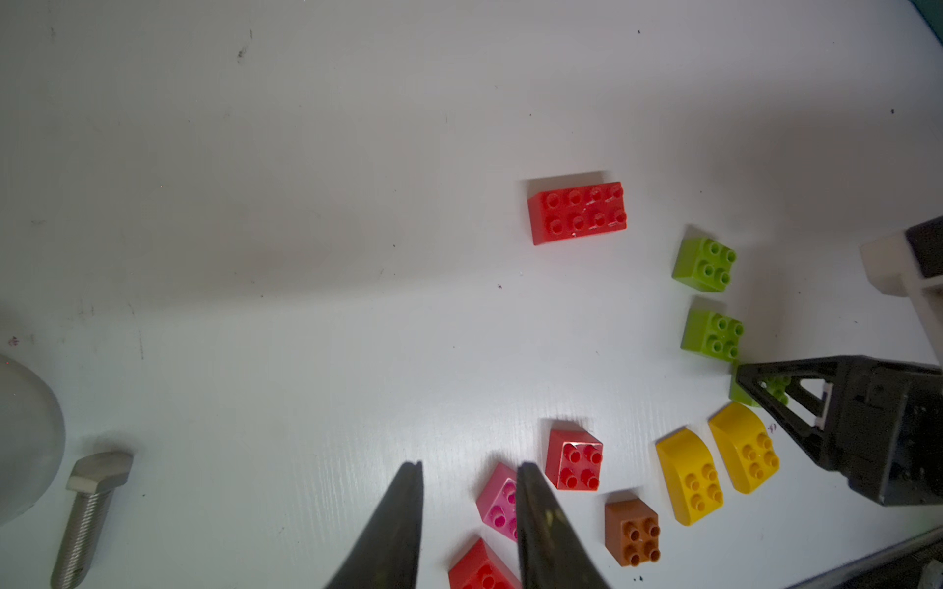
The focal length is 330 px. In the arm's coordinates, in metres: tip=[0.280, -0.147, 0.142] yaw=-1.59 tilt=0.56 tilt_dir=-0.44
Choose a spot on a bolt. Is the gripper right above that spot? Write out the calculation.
Bolt: at (99, 473)
Where the gripper would land: (422, 380)
Gap right in the picture ≈ -0.168 m
Gap up in the picture ≈ -0.033 m
Picture right, in the arm's axes = (cos(yaw), sin(yaw)) = (cos(-1.59), sin(-1.59)) = (-0.019, -1.000)
Picture up, in the arm's axes = (-sin(yaw), cos(yaw)) = (1.000, -0.019)
Move = gap right * picture right + gap up * picture up = -0.168 * (-0.019, -1.000) + (-0.033) * (1.000, -0.019) = (-0.030, 0.169) m
New position = tip + move = (0.280, -0.147) + (-0.030, 0.169) = (0.250, 0.022) m
Distance to move = sqrt((-0.030)^2 + 0.169^2) = 0.172 m
Lined up (within 0.02 m)? 0.172 >= 0.02, so no
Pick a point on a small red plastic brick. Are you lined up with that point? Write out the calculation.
Small red plastic brick: at (581, 211)
Where the gripper would land: (422, 380)
Gap right in the picture ≈ 0.107 m
Gap up in the picture ≈ 0.108 m
Picture right, in the arm's axes = (cos(yaw), sin(yaw)) = (cos(-1.59), sin(-1.59)) = (-0.019, -1.000)
Picture up, in the arm's axes = (-sin(yaw), cos(yaw)) = (1.000, -0.019)
Move = gap right * picture right + gap up * picture up = 0.107 * (-0.019, -1.000) + 0.108 * (1.000, -0.019) = (0.106, -0.109) m
New position = tip + move = (0.280, -0.147) + (0.106, -0.109) = (0.386, -0.256) m
Distance to move = sqrt(0.106^2 + (-0.109)^2) = 0.152 m
Lined up (within 0.02 m)? 0.152 >= 0.02, so no
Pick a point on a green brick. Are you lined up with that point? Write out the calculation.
Green brick: at (705, 258)
Where the gripper would land: (422, 380)
Gap right in the picture ≈ 0.211 m
Gap up in the picture ≈ 0.080 m
Picture right, in the arm's axes = (cos(yaw), sin(yaw)) = (cos(-1.59), sin(-1.59)) = (-0.019, -1.000)
Picture up, in the arm's axes = (-sin(yaw), cos(yaw)) = (1.000, -0.019)
Move = gap right * picture right + gap up * picture up = 0.211 * (-0.019, -1.000) + 0.080 * (1.000, -0.019) = (0.076, -0.213) m
New position = tip + move = (0.280, -0.147) + (0.076, -0.213) = (0.356, -0.360) m
Distance to move = sqrt(0.076^2 + (-0.213)^2) = 0.226 m
Lined up (within 0.02 m)? 0.226 >= 0.02, so no
